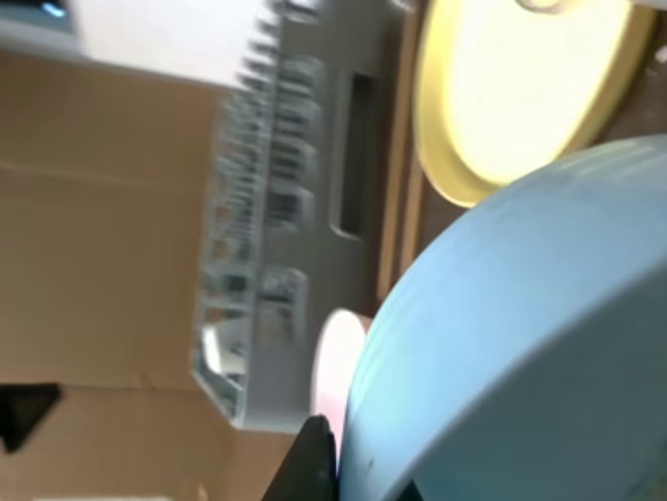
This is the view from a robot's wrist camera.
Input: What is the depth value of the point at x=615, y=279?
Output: 53 mm from the camera.
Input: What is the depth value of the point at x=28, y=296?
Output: 1016 mm from the camera.
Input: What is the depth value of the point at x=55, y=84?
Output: 1055 mm from the camera.
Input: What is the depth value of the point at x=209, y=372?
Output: 797 mm from the camera.
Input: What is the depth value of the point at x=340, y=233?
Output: 486 mm from the camera.
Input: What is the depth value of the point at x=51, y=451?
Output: 1008 mm from the camera.
